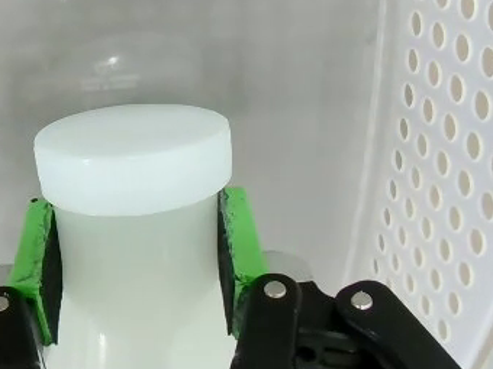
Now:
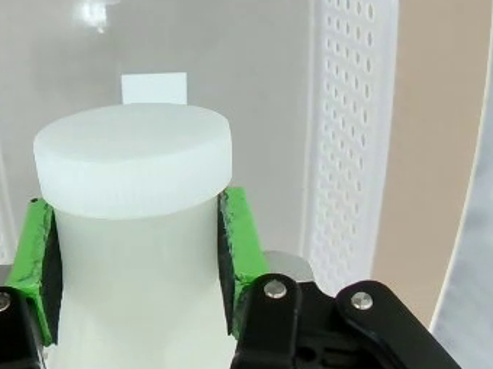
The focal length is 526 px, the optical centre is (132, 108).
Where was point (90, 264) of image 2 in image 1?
moved
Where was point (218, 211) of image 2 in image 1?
on the gripper
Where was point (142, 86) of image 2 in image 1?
hidden
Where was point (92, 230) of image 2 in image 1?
moved
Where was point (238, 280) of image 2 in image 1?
on the gripper
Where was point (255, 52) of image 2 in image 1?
[281, 222]
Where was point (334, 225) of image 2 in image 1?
out of view
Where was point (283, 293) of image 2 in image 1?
on the gripper
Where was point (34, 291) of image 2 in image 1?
on the gripper
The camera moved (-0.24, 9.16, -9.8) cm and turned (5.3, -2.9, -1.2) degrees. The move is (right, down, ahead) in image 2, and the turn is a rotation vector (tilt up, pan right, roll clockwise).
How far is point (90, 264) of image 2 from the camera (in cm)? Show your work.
Same point in image 1: it moved, so can't triangulate
Depth ≈ 12.9 cm
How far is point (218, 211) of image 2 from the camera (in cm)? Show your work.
Same point in image 1: it moves with the camera, so can't triangulate
Depth ≈ 13.7 cm
